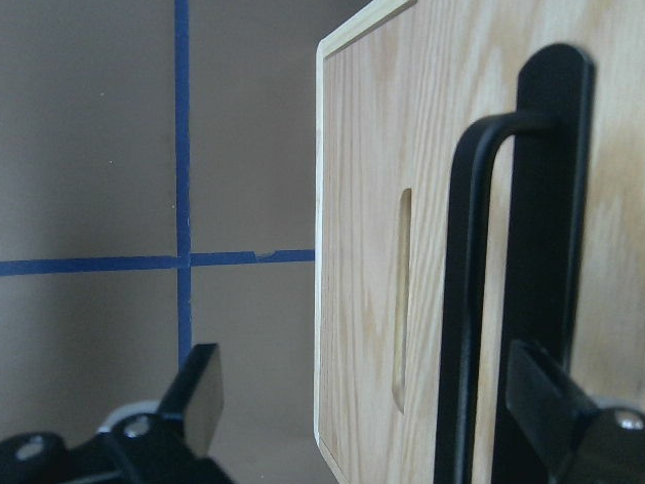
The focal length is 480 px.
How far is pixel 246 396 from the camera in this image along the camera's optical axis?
381 mm

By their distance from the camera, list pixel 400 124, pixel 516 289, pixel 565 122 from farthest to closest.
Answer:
pixel 400 124 → pixel 516 289 → pixel 565 122

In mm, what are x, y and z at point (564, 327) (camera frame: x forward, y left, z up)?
(147, -75, -27)

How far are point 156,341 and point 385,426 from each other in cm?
18.3

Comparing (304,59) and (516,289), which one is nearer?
(516,289)

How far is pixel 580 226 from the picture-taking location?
5.63 inches

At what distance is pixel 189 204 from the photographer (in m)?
0.35

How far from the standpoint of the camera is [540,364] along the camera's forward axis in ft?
0.39

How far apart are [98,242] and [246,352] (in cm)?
13.7

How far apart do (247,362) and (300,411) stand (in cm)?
6.5

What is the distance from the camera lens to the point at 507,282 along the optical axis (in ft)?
0.55

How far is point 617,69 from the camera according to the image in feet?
0.43

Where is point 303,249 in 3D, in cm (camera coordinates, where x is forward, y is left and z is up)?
(37.9, 1.6, -0.6)

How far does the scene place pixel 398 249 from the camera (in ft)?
0.81

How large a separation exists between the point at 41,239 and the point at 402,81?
0.845 feet

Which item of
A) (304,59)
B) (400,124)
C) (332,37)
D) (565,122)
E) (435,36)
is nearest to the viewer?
(565,122)

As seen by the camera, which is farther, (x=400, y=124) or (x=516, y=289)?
(x=400, y=124)

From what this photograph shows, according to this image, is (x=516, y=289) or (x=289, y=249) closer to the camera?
(x=516, y=289)

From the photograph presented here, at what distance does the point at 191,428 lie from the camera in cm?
10.8

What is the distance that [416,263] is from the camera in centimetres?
22.7

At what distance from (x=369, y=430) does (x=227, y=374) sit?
0.13 meters

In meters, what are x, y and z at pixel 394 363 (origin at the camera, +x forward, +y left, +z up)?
(0.258, -0.039, -0.066)

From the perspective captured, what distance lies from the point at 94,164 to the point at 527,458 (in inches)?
12.06
